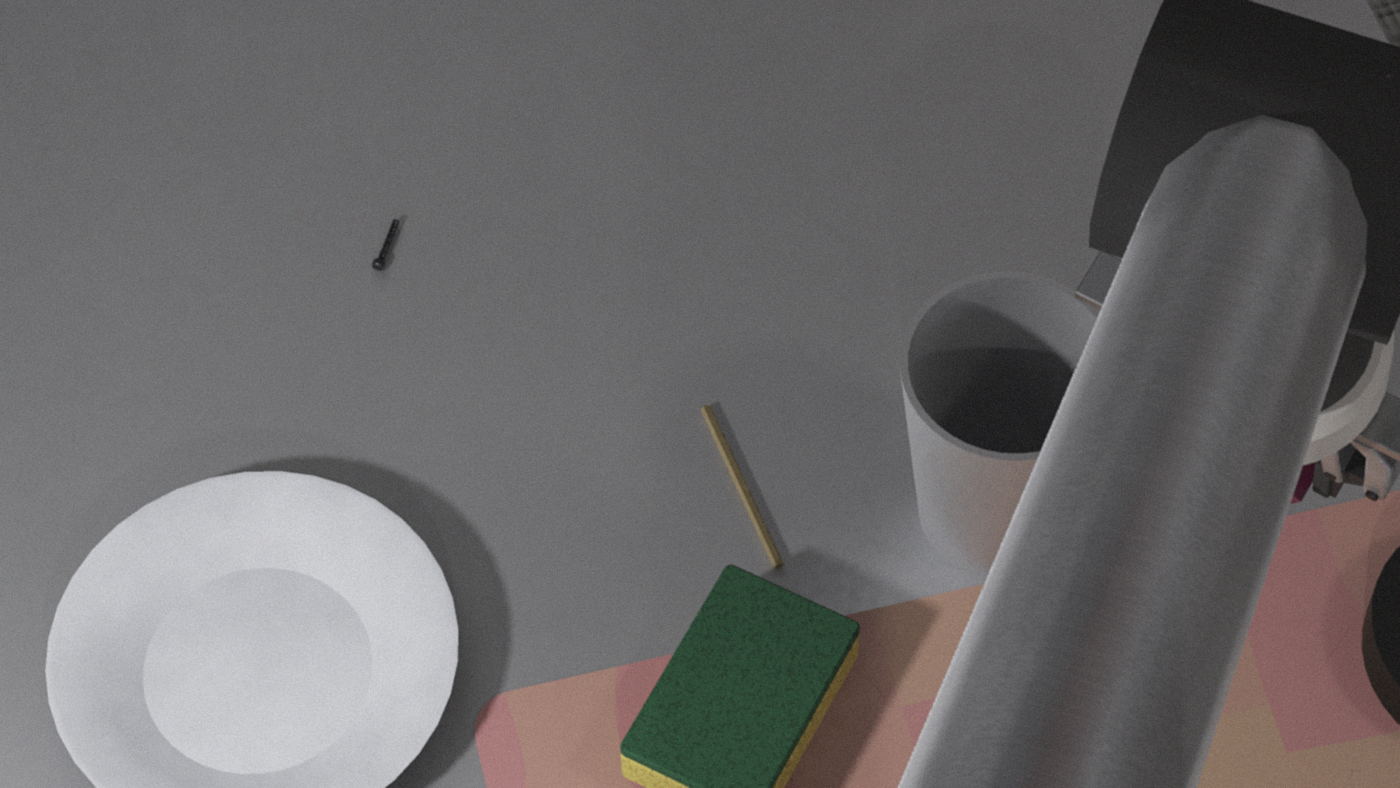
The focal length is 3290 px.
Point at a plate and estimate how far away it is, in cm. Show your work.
Pixel: (253, 641)
Endpoints: (51, 629), (457, 629)
Apparent span = 457 - 51 = 406 px
Real span ≈ 16.0 cm
Depth = focal length × real span / apparent span = 3290 × 16.0 / 406 = 129.7 cm
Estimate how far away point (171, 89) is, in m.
1.45
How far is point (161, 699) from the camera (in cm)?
129.5
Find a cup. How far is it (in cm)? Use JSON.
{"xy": [986, 397], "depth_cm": 132.1}
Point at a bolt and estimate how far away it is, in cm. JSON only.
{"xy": [380, 261], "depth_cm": 139.9}
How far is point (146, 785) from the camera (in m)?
1.26
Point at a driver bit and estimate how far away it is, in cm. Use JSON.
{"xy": [742, 487], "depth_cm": 134.2}
